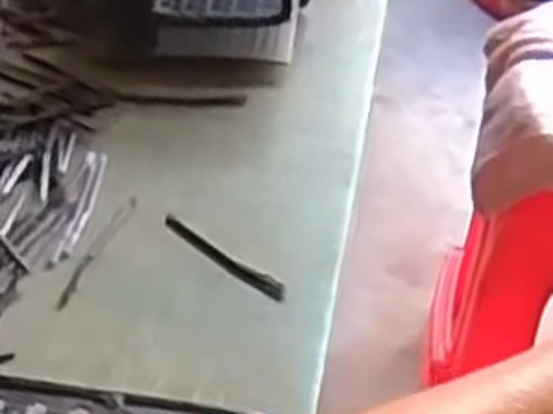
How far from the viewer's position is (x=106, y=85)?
78.6cm

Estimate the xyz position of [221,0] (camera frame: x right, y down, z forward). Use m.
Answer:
(-0.038, -0.142, 0.791)

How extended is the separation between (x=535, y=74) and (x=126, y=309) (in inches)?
23.29

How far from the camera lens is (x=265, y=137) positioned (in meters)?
0.754

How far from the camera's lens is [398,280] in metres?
1.557

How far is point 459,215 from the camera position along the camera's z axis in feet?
5.470

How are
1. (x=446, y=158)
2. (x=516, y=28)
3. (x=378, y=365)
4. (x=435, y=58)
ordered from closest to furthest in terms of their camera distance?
(x=516, y=28)
(x=378, y=365)
(x=446, y=158)
(x=435, y=58)

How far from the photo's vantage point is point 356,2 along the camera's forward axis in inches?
36.88

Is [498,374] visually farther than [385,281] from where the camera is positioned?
No

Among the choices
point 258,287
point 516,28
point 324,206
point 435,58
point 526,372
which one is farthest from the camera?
point 435,58

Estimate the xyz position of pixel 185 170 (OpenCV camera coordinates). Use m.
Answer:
(-0.056, -0.022, 0.717)

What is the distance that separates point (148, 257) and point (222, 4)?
0.223 m

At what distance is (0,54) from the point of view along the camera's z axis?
0.832 meters

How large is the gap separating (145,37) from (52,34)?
8.3cm

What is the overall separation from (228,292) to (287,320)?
3.9 cm

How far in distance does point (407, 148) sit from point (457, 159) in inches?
3.31

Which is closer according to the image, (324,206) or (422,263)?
(324,206)

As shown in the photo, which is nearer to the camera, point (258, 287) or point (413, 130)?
point (258, 287)

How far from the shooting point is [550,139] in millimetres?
997

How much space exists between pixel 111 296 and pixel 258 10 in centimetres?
26.2

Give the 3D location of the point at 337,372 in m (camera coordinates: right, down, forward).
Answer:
(0.078, 0.213, 1.452)

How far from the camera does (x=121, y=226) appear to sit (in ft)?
2.203

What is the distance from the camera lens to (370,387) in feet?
4.778
